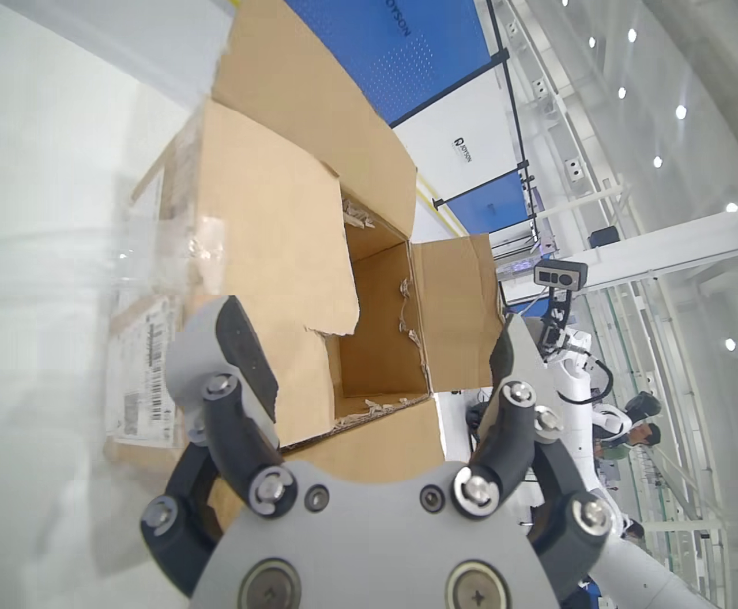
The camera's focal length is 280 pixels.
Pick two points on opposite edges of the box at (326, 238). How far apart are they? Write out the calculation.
Actual span ≈ 42.8 cm
Opposite edges: (136, 232), (488, 244)
Span in the image = √((488 - 136)² + (244 - 232)²) = 352 px
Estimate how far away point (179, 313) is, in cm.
14.6
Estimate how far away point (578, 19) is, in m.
4.246
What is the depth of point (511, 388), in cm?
8.1
